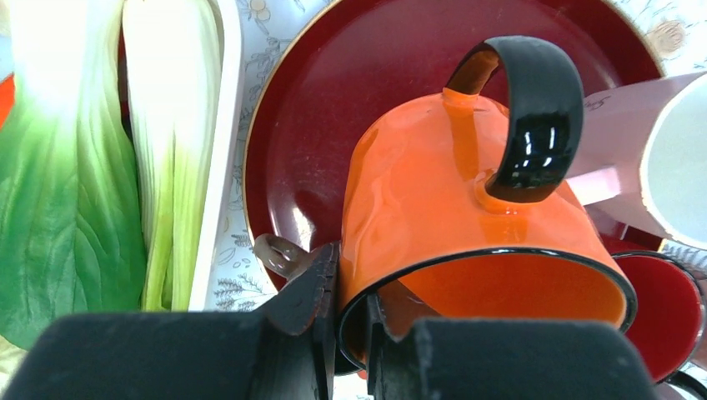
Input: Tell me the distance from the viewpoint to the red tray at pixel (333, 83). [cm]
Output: 26
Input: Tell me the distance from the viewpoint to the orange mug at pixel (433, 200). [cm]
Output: 10
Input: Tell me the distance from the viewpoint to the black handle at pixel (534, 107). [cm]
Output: 7
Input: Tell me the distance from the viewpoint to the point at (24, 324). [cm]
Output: 20
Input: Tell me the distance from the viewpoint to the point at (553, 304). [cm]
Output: 12
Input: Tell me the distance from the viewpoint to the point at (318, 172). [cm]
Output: 27
